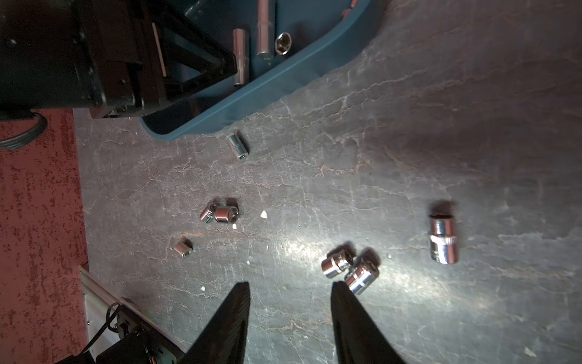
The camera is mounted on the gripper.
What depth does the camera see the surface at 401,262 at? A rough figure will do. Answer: Around 17 centimeters.
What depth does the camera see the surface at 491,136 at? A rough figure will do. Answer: Around 13 centimeters.
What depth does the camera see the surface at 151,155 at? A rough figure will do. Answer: Around 32 centimeters.
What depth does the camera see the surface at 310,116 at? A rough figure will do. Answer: Around 19 centimeters.
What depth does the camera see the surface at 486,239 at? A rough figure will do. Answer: Around 14 centimeters.
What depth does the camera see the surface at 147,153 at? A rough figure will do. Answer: Around 33 centimeters.
